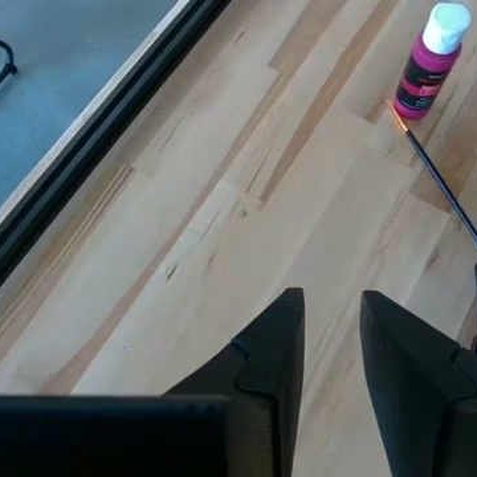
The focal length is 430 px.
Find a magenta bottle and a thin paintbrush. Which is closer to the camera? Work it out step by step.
Magenta bottle: pixel (435, 52), depth ≈ 30.3 cm
Thin paintbrush: pixel (408, 133), depth ≈ 36.8 cm
Comparison: 30.3 < 36.8
Answer: magenta bottle
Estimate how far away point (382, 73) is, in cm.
38.9
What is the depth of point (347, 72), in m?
0.389
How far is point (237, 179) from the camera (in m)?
0.355
